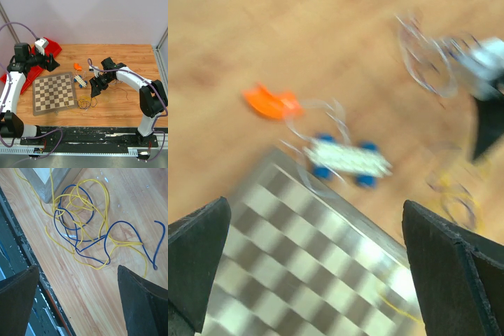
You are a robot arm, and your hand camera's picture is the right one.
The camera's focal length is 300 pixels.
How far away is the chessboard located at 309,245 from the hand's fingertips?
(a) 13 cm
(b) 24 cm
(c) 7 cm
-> b
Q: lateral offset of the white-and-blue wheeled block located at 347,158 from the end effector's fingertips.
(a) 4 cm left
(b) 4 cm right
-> b
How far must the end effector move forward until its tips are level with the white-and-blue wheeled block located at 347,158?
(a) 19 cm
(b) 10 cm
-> a
